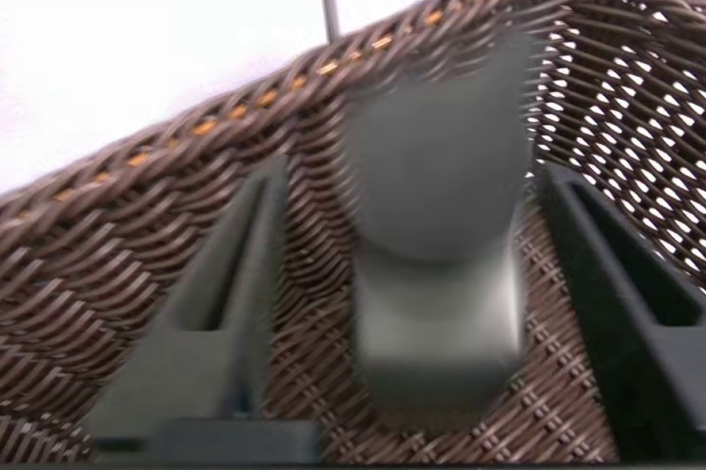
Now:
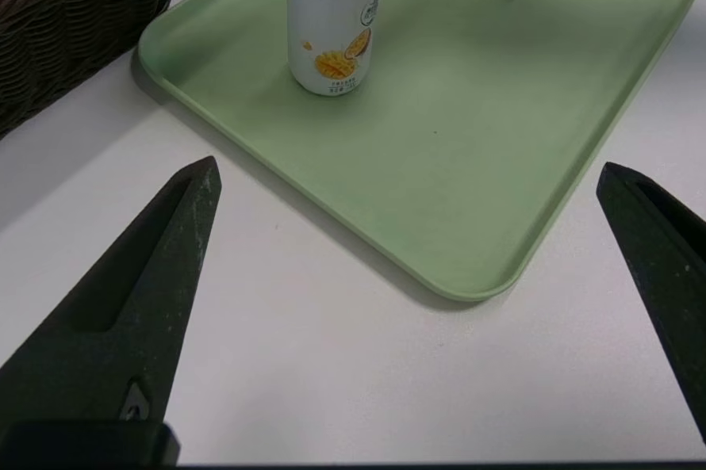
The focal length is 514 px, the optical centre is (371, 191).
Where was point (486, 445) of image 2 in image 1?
out of view
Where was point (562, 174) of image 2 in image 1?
out of view
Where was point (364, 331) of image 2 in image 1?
out of view
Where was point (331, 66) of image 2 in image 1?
out of view
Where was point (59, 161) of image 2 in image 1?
out of view
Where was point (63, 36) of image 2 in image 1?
out of view
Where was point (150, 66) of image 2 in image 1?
out of view
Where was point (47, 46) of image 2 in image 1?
out of view
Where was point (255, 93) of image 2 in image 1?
out of view
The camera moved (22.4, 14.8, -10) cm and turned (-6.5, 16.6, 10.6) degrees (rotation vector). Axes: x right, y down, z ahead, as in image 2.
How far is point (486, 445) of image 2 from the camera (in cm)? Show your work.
Same point in image 1: out of view, so can't triangulate
Estimated depth ≈ 23.5 cm
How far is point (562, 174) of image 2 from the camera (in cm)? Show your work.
Same point in image 1: out of view, so can't triangulate
Estimated depth ≈ 31.1 cm
